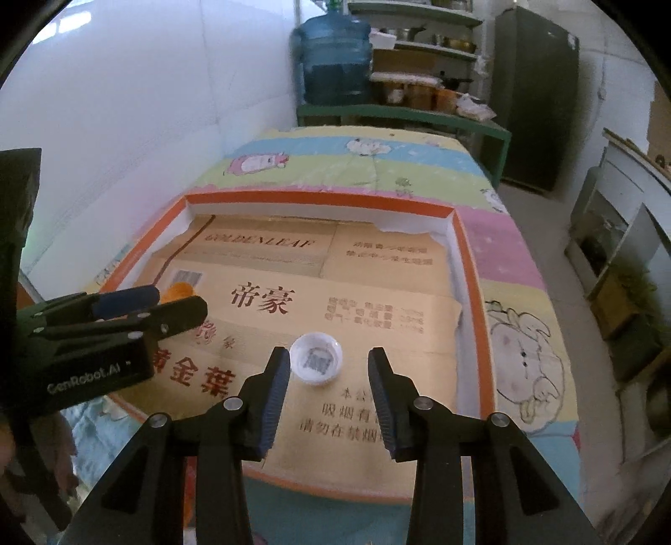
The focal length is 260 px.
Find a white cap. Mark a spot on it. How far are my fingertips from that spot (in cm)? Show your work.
Where the fingertips would meet: at (332, 358), depth ≈ 12.9 cm
White cap: at (315, 354), depth ≈ 14.9 cm
Forward = object depth - fingertip depth = 14.9 - 12.9 = 2.0 cm
Right of the fingertips ≈ -1.0 cm
Down from the fingertips ≈ 0.3 cm
Total distance = √(forward² + right² + down²) = √(2.0² + (-1.0)² + 0.3²) = 2.3 cm
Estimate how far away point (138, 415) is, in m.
0.109
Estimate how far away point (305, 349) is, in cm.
14.9
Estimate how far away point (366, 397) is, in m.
0.138
